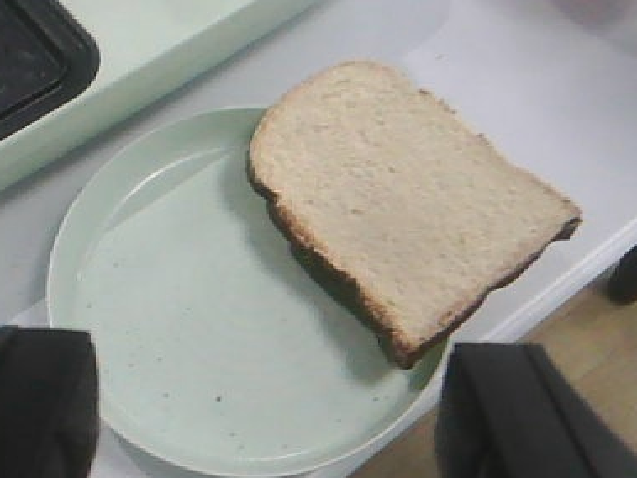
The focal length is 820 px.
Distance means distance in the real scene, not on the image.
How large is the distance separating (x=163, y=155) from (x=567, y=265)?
0.207 metres

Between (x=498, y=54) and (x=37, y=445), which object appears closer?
(x=37, y=445)

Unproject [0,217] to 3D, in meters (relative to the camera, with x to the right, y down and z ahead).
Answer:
(-0.156, -0.010, 0.397)

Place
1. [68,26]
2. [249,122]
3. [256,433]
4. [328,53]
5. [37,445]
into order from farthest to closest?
[328,53]
[249,122]
[68,26]
[256,433]
[37,445]

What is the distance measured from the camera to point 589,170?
44.2cm

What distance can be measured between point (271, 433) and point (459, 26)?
26.7cm

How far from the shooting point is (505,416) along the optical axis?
0.096 metres

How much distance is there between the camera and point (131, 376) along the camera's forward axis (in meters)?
0.357

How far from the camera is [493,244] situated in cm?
37.2

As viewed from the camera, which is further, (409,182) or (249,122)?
(249,122)

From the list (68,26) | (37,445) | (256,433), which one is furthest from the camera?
(68,26)

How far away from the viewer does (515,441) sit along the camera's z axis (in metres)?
0.092

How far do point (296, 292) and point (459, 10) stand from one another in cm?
21.3

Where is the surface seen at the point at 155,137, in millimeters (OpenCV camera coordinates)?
(-80, -50, 399)

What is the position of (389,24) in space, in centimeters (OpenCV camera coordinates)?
(4.1, -12.6, 48.3)

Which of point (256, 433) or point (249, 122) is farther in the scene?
point (249, 122)

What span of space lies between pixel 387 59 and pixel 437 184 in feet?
0.370

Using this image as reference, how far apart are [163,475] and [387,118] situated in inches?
7.66

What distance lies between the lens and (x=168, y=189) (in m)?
0.406

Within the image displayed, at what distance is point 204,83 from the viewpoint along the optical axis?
449mm

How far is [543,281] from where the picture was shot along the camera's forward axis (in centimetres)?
41.0

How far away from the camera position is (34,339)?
0.108 m

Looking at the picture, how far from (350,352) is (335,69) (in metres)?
0.142
